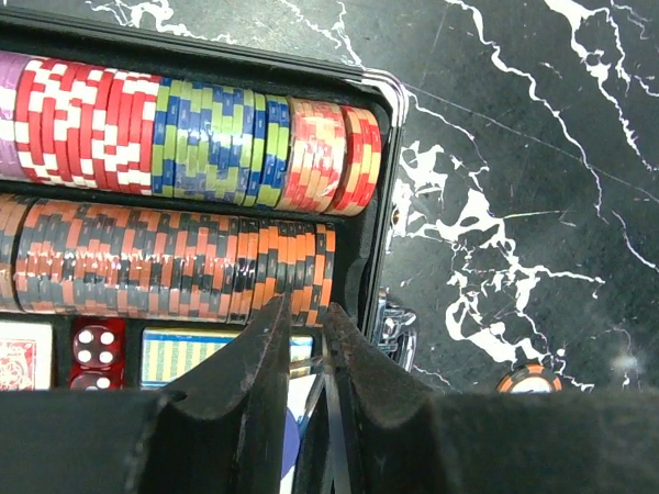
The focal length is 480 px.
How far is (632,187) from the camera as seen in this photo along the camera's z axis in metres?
0.245

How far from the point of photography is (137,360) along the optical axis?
17.7 cm

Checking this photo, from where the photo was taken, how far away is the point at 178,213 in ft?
0.534

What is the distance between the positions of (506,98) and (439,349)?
123 mm

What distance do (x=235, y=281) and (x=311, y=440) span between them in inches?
3.31

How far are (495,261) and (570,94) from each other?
85 mm

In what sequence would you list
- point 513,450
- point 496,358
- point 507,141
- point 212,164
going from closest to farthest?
point 513,450
point 212,164
point 507,141
point 496,358

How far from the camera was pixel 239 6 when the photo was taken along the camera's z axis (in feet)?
0.601

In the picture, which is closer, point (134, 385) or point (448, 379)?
point (134, 385)

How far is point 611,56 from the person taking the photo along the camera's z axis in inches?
8.93

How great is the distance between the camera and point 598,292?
25.5 cm

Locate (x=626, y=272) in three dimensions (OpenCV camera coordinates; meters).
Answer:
(0.158, 0.014, 0.256)

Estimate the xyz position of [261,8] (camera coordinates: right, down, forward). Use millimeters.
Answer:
(-27, -94, 185)

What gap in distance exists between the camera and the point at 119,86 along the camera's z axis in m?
0.141

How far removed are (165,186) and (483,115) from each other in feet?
0.476

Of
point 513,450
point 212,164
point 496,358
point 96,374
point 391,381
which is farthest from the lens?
point 496,358

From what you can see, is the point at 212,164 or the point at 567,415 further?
the point at 212,164

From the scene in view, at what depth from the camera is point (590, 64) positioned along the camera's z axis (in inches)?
8.87

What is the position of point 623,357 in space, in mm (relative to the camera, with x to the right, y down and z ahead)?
(164, 62, 269)

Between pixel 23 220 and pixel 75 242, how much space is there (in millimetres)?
18

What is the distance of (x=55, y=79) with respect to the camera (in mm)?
135

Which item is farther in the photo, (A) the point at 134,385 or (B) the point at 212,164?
(A) the point at 134,385

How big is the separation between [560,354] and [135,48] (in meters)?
0.247
